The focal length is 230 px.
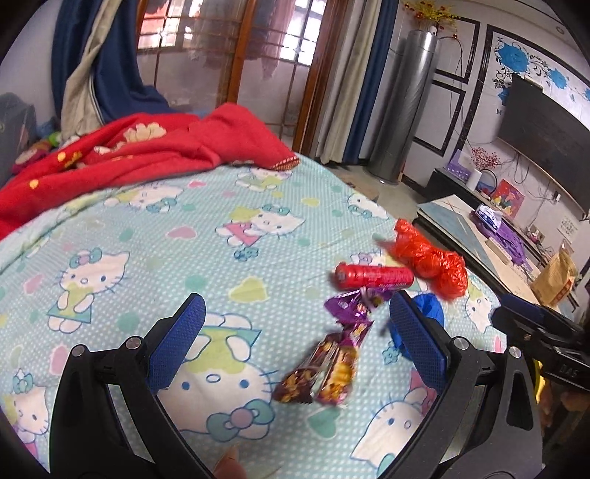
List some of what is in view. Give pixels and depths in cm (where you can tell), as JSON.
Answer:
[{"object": "cartoon-cat bedsheet", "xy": [148, 228], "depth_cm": 24.6}, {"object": "red blanket", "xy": [129, 154], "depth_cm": 30.6}, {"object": "crumpled red plastic bag", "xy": [430, 259], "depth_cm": 27.6}, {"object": "tall grey cylinder", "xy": [406, 103], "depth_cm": 176.6}, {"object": "red tube", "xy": [373, 275], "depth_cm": 23.2}, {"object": "blue glove-like scrap", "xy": [428, 313]}]

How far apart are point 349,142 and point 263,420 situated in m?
2.211

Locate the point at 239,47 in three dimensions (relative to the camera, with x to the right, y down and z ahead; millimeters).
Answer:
(-391, -1333, 1169)

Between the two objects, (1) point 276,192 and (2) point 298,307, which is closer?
(2) point 298,307

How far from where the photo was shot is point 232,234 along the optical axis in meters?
0.275

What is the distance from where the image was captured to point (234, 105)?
406 mm

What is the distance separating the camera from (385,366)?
173 millimetres

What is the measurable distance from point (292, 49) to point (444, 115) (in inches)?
64.23

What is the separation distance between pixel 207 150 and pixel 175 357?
1.255 ft

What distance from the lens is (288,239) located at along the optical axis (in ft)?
0.959

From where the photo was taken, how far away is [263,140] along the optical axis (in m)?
0.414

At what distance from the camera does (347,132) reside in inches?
74.35

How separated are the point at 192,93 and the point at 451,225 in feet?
5.799

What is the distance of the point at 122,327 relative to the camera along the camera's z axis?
14.6 centimetres

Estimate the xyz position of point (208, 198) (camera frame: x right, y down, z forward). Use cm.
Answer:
(-13.2, -5.6, 32.8)

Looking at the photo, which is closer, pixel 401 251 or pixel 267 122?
pixel 401 251

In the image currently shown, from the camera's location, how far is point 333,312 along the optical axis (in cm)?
21.3

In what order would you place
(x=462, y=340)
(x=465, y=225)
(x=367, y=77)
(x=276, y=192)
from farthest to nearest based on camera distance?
1. (x=367, y=77)
2. (x=465, y=225)
3. (x=276, y=192)
4. (x=462, y=340)
